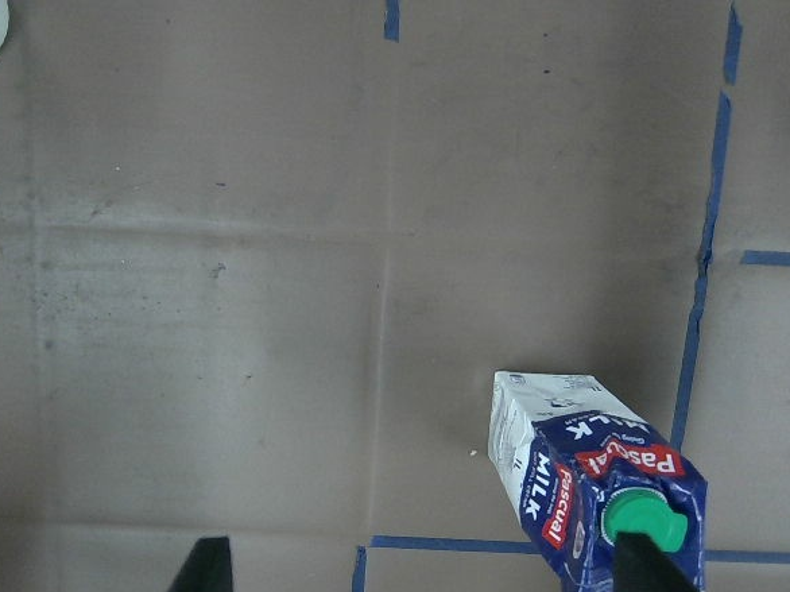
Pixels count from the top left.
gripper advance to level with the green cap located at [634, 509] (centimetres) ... 12.1
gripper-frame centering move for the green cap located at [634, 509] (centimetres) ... right: 10.6, then down: 3.8
